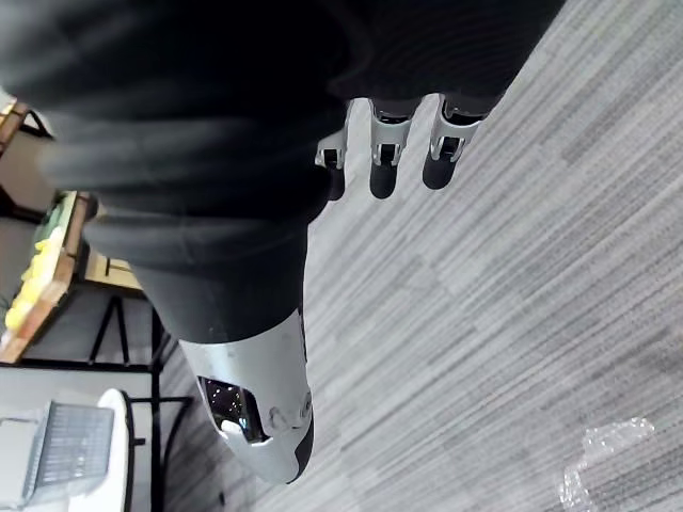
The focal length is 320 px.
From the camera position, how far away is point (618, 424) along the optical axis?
17.49 inches

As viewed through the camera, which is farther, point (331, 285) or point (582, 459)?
point (331, 285)

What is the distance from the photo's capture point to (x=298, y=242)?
0.073m

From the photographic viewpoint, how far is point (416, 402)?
669 mm

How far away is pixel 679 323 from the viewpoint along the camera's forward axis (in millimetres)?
423

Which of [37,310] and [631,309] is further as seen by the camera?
[37,310]

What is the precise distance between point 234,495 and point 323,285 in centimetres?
74.5

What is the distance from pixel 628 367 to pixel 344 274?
615mm

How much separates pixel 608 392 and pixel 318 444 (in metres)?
0.642

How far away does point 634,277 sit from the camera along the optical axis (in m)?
0.470

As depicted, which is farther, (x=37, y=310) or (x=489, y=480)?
(x=37, y=310)

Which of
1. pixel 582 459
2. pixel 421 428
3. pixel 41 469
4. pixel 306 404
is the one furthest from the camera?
pixel 41 469

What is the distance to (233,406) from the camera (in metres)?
0.083

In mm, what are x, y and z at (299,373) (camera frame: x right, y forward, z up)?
(-10, 93, -31)

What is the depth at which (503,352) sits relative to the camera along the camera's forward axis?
1.877 feet

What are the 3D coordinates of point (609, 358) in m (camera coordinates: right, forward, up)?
(0.404, 0.468, -0.134)

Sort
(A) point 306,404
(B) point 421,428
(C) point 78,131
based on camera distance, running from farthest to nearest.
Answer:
(B) point 421,428 → (A) point 306,404 → (C) point 78,131

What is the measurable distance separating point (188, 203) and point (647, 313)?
61.7cm

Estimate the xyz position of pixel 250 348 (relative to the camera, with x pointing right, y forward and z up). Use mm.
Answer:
(-20, 78, -19)

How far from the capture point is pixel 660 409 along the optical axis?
416mm

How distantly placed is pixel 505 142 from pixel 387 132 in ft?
2.057

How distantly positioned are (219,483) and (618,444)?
1.153 m

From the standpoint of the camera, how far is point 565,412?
0.491 meters
